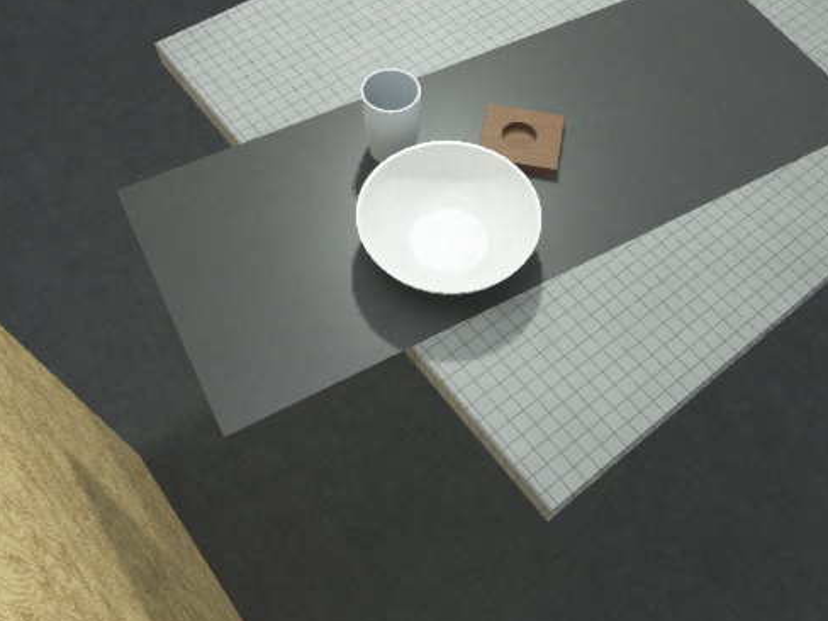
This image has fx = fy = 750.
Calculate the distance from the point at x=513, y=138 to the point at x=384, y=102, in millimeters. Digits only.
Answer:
127
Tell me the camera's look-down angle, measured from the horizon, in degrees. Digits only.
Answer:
62
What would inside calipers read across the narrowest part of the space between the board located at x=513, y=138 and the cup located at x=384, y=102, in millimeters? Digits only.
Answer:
56
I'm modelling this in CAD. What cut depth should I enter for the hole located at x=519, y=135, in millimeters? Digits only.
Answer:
9
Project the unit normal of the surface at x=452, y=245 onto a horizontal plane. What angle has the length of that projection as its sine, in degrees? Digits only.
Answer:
0
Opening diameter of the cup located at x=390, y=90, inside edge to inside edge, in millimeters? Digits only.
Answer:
47
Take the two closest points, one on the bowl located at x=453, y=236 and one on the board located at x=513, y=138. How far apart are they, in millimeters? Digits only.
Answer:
28
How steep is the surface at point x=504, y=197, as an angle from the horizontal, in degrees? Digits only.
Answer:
49
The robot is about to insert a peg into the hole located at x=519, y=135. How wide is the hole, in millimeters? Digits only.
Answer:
34
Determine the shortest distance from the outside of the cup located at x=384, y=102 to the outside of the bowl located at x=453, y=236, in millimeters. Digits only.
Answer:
16
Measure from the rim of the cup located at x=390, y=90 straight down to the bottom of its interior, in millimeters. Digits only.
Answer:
68
